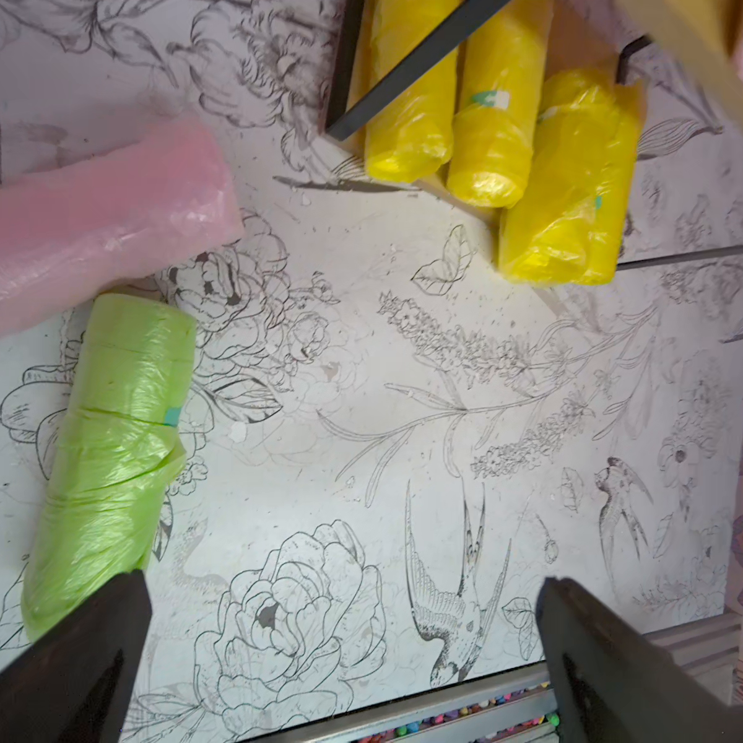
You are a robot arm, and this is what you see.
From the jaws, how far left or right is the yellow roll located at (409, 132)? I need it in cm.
right by 4 centimetres
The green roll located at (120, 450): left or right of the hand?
left
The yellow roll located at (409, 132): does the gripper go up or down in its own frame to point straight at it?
up
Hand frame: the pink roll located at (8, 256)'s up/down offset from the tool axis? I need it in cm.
up by 5 centimetres
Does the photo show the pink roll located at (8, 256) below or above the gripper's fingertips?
above
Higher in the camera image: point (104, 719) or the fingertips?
the fingertips
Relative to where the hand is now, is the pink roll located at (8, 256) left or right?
left
